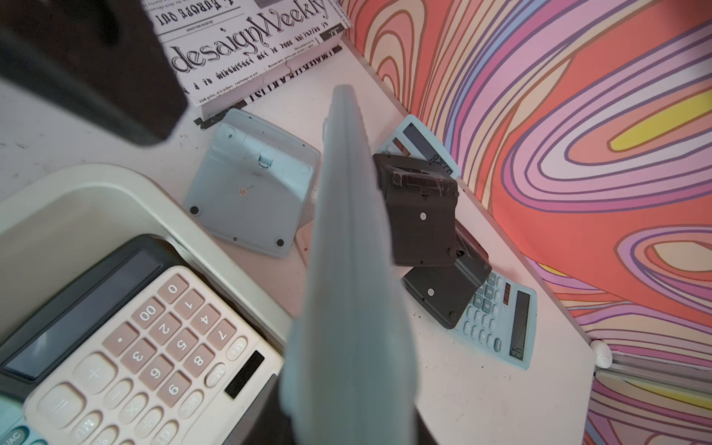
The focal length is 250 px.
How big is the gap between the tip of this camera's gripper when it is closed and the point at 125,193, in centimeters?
13.9

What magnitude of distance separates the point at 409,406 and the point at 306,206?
10.42 inches

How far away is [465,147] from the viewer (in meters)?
0.439

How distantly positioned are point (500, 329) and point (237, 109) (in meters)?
0.463

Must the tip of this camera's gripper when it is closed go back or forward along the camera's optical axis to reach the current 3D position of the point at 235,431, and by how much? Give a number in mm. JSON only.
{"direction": "forward", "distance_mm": 86}

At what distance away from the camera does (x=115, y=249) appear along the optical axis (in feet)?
0.628

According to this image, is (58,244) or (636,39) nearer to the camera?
(58,244)

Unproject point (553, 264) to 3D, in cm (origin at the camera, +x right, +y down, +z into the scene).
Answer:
(40.6, 7.6, 48.2)

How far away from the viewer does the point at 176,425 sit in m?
0.171

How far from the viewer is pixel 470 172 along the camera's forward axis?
1.518 feet

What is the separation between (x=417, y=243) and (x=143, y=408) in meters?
0.288

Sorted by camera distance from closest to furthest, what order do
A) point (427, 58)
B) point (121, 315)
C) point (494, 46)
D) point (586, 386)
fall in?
point (121, 315) → point (494, 46) → point (427, 58) → point (586, 386)

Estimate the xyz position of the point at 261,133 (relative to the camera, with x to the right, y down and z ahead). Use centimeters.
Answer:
(-9.6, -9.6, 29.0)

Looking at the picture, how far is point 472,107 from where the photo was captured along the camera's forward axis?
0.389 meters

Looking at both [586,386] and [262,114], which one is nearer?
[262,114]

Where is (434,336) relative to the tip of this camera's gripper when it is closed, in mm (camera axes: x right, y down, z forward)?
(129, 101, 261)

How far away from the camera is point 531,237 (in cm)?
47.4

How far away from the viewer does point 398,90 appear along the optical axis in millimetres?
440

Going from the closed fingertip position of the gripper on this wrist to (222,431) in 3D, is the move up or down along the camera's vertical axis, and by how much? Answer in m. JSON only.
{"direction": "down", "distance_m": 0.088}

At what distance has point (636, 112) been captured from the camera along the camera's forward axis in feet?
0.949

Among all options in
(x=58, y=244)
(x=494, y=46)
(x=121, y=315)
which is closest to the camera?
(x=58, y=244)

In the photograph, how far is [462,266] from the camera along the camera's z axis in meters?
0.359

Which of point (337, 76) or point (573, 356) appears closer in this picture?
point (337, 76)

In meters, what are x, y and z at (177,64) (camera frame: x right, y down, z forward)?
(-0.164, -0.145, 0.246)

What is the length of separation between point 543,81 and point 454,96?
0.112 metres

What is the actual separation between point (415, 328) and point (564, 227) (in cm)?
31.5

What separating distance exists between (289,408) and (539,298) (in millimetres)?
569
